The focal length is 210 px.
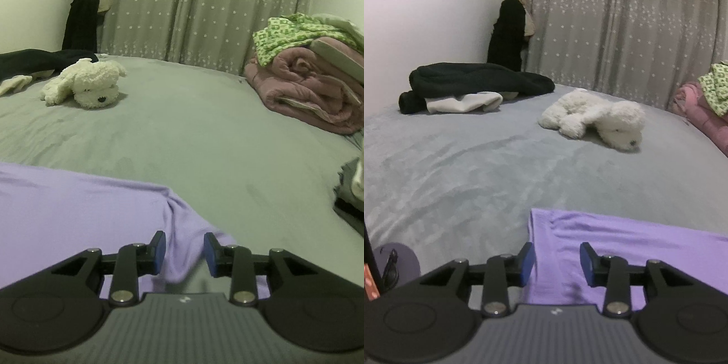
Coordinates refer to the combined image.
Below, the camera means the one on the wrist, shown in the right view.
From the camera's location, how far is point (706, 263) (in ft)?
0.649

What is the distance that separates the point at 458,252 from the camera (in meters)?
0.192

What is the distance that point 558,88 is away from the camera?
1.175 meters

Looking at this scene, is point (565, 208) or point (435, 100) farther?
point (435, 100)

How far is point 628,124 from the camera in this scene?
0.436m

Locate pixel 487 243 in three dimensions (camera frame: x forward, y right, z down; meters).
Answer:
(0.206, -0.061, 0.063)

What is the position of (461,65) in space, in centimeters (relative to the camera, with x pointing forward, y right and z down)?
(62.8, -30.5, -42.2)

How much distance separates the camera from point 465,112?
597mm

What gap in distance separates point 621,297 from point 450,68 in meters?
0.790

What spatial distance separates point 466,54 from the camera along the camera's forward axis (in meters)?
1.710

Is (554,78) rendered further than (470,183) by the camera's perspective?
Yes

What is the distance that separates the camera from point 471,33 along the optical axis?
1613 millimetres

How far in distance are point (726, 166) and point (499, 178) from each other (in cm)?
74.2

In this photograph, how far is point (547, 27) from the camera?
74.45 inches

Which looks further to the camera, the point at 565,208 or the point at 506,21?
the point at 506,21

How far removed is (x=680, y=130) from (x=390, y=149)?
3.515ft

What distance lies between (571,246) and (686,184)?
32.6cm
